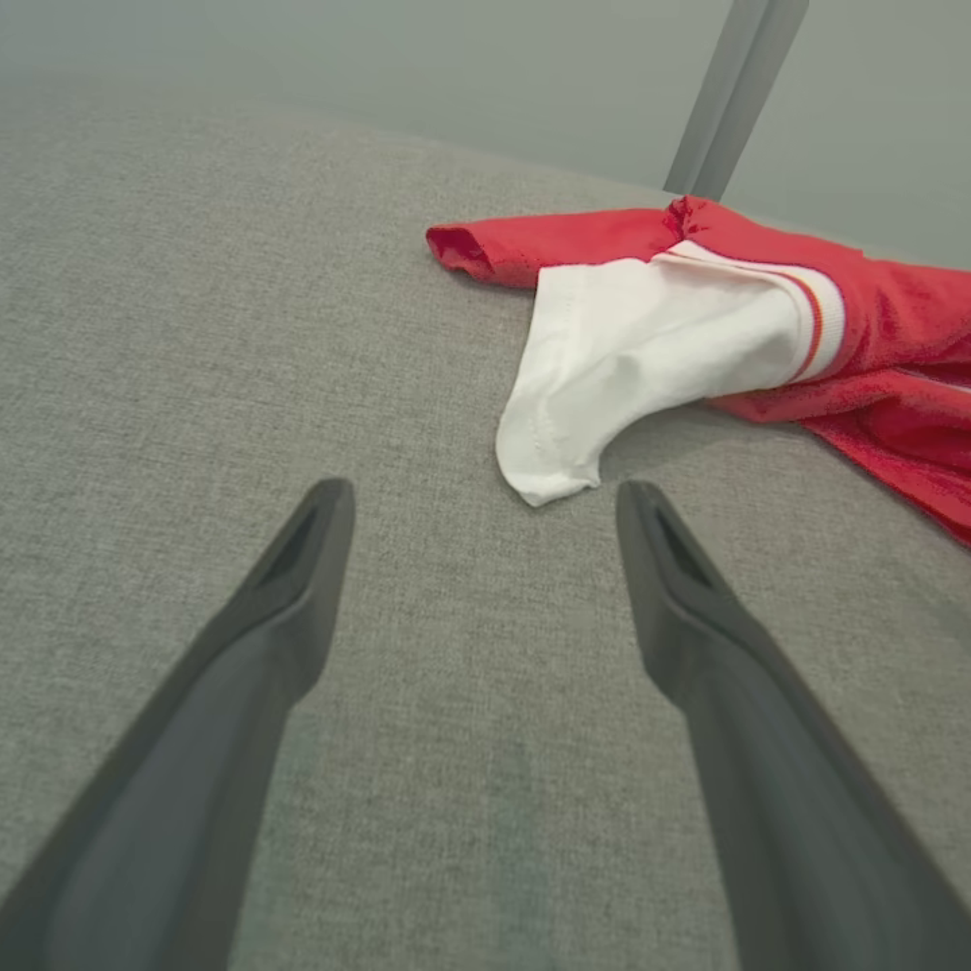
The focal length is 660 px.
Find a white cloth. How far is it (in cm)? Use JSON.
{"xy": [695, 325], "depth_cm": 19.7}
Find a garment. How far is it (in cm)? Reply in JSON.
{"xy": [964, 375], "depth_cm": 23.2}
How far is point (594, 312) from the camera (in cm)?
22.9
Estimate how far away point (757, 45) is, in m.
0.619
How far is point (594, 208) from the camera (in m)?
0.352
